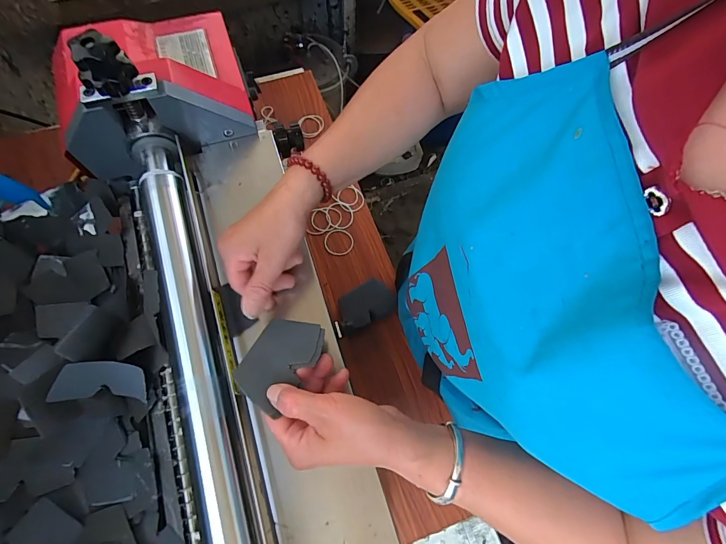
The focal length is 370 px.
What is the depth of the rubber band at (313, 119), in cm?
70.6
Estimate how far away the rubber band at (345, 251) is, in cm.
63.1
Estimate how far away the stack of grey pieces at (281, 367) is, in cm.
33.0
